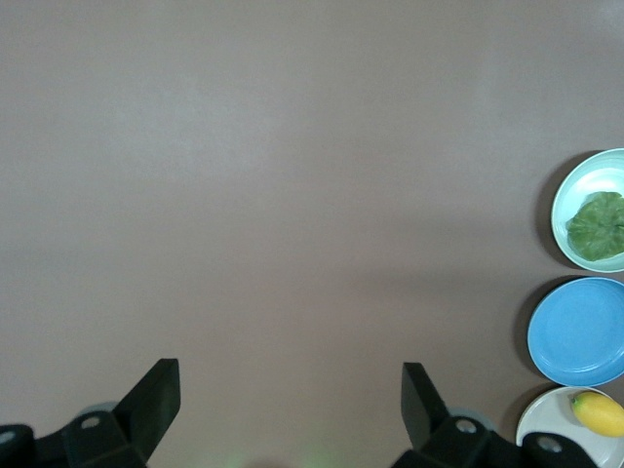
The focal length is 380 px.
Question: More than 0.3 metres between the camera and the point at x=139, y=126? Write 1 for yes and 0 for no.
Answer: 1

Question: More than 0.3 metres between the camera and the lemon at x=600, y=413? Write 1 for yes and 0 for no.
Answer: 1

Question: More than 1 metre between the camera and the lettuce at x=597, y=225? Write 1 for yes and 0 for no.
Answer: 0

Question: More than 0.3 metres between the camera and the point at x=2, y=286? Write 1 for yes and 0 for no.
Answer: 1

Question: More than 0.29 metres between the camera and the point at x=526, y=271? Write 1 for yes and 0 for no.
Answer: 1

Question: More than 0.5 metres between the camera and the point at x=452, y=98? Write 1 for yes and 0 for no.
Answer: 1

